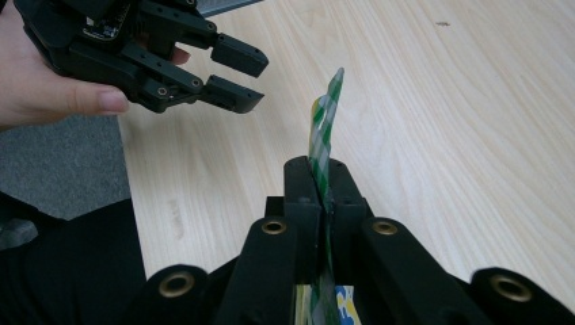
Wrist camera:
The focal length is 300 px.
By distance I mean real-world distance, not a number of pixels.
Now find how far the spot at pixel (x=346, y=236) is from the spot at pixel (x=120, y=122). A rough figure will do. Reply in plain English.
The spot at pixel (x=346, y=236) lies at a distance from the spot at pixel (x=120, y=122) of about 31 cm.
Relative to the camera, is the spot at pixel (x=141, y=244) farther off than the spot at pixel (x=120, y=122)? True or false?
False.
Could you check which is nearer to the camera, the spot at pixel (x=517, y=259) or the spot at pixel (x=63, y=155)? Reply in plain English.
Between the spot at pixel (x=517, y=259) and the spot at pixel (x=63, y=155), the one that comes first in depth is the spot at pixel (x=517, y=259).
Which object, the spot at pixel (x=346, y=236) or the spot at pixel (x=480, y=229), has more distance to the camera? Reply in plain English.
In terms of distance to the camera, between the spot at pixel (x=346, y=236) and the spot at pixel (x=480, y=229) the larger belongs to the spot at pixel (x=480, y=229).
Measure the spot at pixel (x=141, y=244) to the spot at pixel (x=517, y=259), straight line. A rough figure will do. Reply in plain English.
Measured in 3D, the distance from the spot at pixel (x=141, y=244) to the spot at pixel (x=517, y=259) is 34 cm.
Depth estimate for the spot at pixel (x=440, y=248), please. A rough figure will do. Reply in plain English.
The spot at pixel (x=440, y=248) appears at a camera distance of 26 cm.
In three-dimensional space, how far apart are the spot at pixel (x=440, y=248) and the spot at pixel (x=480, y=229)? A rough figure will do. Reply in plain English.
The vector from the spot at pixel (x=440, y=248) to the spot at pixel (x=480, y=229) has a length of 4 cm.
